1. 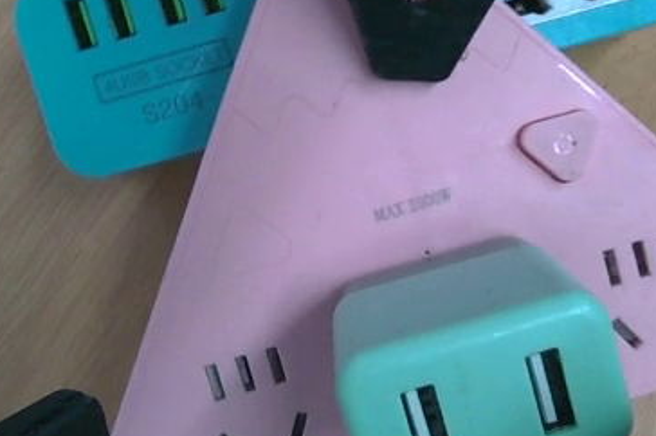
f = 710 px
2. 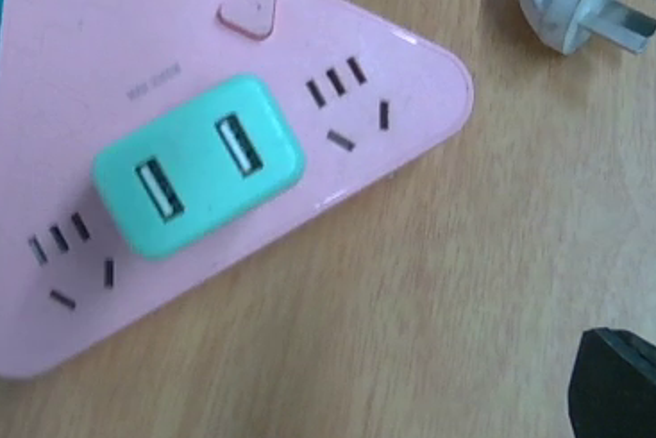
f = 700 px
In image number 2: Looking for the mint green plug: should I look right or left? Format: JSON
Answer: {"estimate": "left"}
